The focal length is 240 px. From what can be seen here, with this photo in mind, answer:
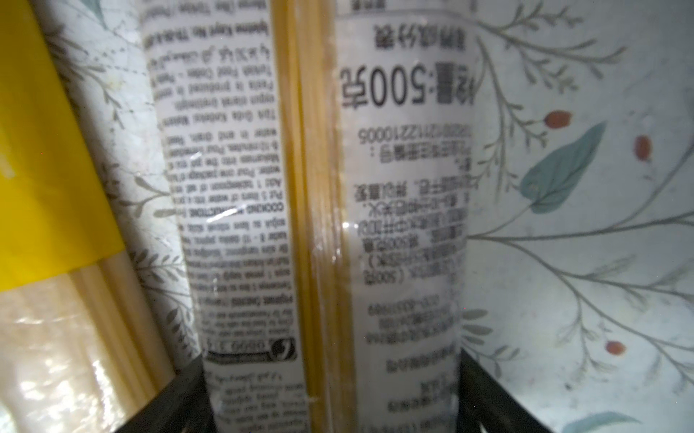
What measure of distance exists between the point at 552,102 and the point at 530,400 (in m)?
0.108

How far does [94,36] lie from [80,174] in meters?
0.041

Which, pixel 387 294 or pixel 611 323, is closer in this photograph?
pixel 387 294

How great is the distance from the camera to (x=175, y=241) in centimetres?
8.9

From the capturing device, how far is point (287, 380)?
6.4cm

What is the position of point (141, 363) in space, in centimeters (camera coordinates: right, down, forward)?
(-6.6, 4.9, 8.3)

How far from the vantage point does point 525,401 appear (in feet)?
0.326

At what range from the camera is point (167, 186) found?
0.085m

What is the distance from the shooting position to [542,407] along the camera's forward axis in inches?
3.93

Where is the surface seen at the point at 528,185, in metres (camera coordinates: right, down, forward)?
(0.067, -0.008, 0.083)

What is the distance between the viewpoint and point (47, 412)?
2.84 inches

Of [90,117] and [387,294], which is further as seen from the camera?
[90,117]

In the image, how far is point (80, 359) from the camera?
0.239ft

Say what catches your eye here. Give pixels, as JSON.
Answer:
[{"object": "clear bag", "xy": [312, 188]}]

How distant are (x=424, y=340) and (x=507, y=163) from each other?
0.061 metres

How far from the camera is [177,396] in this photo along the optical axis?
64mm

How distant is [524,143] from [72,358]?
0.508 ft
